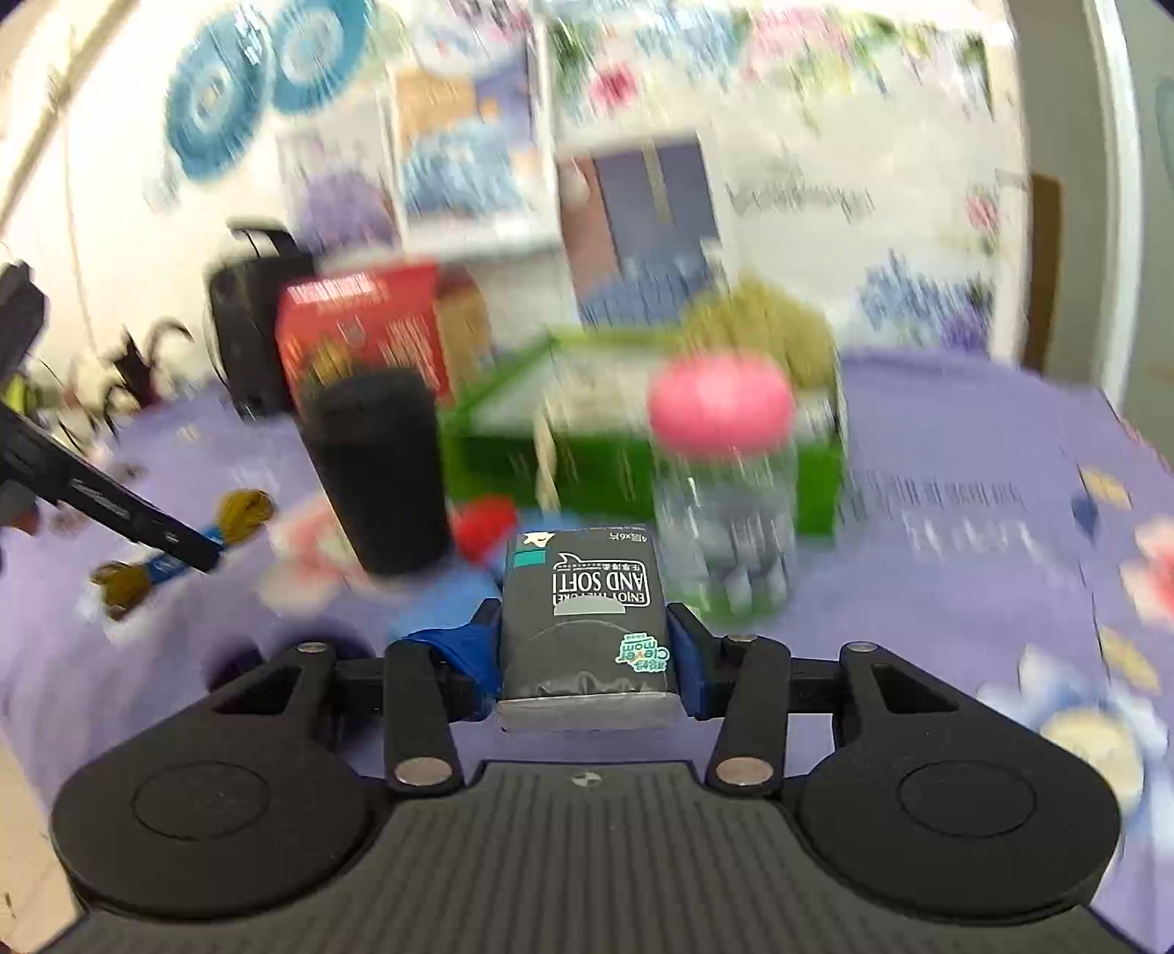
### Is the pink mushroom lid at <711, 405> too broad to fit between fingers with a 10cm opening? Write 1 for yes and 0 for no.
0

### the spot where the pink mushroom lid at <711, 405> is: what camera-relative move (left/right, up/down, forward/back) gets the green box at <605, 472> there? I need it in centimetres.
Right by 3.9cm, up by 2.6cm, back by 12.5cm

